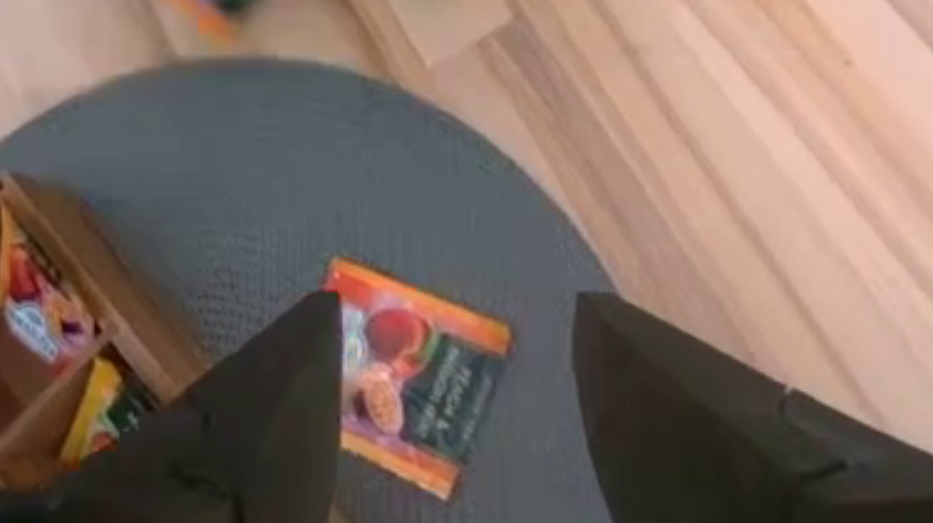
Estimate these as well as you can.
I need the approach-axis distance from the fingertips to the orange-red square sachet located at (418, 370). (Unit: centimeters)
16 centimeters
